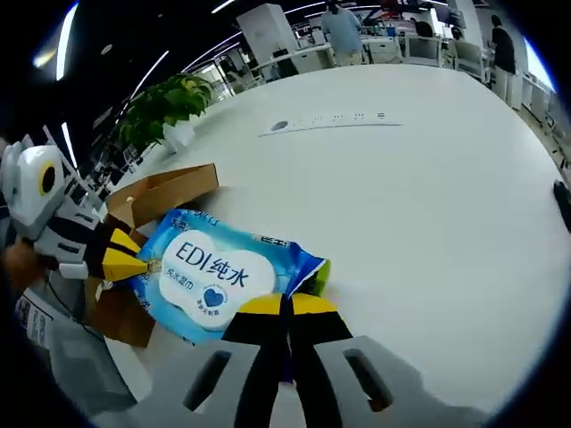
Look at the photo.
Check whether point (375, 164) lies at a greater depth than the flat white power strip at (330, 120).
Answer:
No
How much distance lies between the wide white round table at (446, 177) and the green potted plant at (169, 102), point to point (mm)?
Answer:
Close to 707 mm.
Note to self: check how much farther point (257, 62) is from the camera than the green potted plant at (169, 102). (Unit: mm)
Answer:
That's about 3615 mm.
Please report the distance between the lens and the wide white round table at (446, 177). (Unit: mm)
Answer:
Looks like 162 mm.
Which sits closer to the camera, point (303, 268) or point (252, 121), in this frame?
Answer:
The closer one is point (303, 268).
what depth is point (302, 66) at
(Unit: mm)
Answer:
That's 2268 mm.
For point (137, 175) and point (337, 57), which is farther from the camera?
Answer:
Point (337, 57), by depth.
